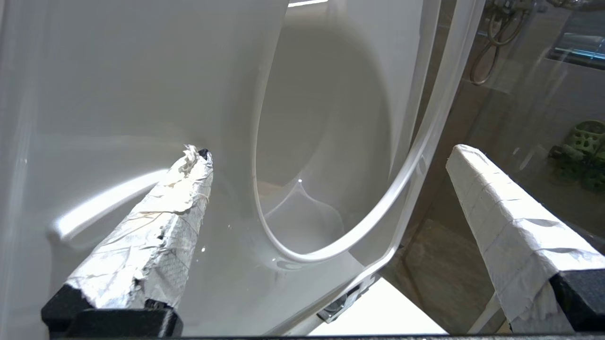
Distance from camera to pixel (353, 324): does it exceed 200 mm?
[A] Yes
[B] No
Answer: A
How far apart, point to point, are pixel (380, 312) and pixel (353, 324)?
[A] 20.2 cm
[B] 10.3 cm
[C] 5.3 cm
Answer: C
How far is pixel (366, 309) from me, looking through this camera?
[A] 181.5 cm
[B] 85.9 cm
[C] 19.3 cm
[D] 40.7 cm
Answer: D
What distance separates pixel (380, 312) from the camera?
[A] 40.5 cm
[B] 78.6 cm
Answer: A
